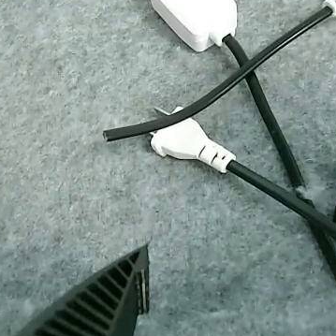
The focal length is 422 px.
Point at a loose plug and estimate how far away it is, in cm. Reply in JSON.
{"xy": [188, 142], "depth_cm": 19.3}
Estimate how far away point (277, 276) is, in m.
0.174
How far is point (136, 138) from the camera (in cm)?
21.4
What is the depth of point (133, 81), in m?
0.229
